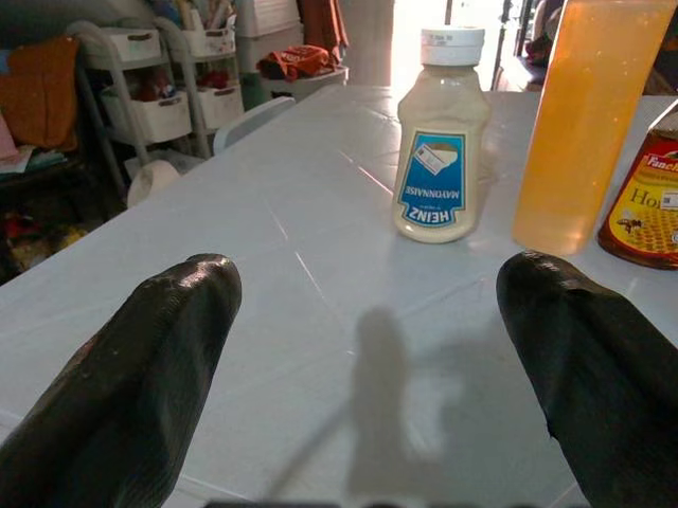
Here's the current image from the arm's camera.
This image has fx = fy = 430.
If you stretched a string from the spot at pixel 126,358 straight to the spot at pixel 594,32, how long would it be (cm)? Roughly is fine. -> Around 28 centimeters, point to point.
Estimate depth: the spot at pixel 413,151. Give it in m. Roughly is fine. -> Its depth is about 0.28 meters.
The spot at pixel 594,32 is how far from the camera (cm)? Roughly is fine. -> 23 centimeters, roughly.
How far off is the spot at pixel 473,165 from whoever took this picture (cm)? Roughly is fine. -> I'd estimate 29 centimeters.
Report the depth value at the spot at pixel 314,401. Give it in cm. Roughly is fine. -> Estimated at 21 centimeters.
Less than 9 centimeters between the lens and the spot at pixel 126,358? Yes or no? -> yes
